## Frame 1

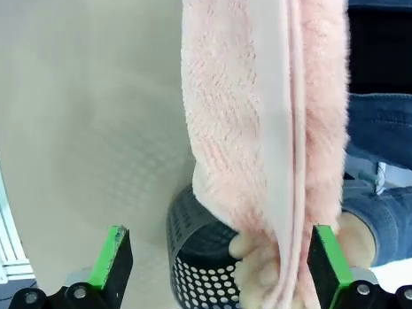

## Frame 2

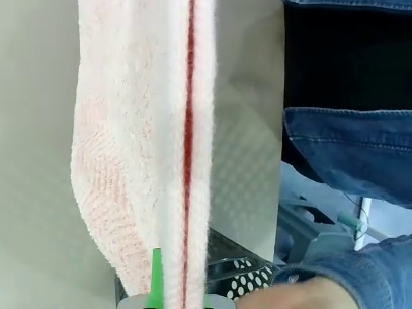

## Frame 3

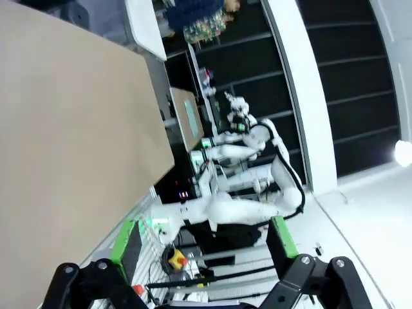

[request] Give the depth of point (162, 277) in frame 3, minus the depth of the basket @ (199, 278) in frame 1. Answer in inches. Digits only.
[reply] 17.5
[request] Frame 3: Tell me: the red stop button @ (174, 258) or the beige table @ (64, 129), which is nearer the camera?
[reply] beige table
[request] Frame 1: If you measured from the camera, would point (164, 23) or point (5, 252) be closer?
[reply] point (164, 23)
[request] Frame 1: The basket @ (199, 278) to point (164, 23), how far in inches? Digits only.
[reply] 19.0
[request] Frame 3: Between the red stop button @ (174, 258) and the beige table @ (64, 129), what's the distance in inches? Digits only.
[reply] 35.4
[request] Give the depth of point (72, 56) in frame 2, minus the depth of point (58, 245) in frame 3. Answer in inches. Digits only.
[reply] 4.3
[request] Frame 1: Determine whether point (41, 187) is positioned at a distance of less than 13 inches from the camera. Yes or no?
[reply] No
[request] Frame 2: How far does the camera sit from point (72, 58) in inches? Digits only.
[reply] 18.9
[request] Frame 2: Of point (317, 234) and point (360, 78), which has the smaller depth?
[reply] point (360, 78)
